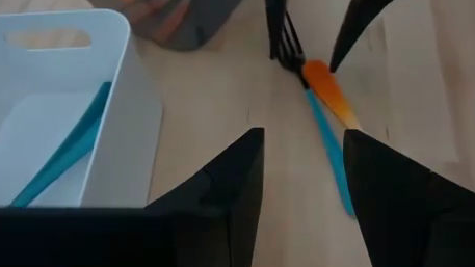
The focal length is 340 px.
The approach depth from the fingertips to the white bin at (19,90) is about 14.5 centimetres.
The side offset from the fingertips to the white bin works out to 21.2 centimetres left.
